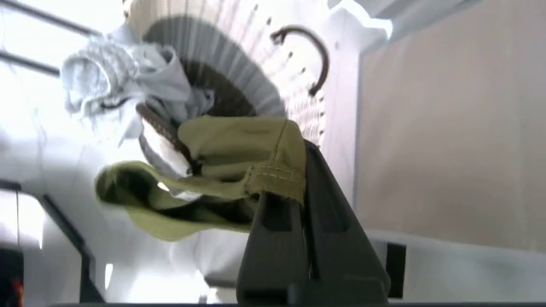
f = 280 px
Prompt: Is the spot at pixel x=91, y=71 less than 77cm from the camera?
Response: yes

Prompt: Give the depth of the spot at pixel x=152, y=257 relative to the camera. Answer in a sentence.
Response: The distance from the camera to the spot at pixel x=152, y=257 is 81.6cm.

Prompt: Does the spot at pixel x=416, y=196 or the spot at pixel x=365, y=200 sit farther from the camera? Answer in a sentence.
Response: Of the spot at pixel x=416, y=196 and the spot at pixel x=365, y=200, the one sitting further away is the spot at pixel x=365, y=200.

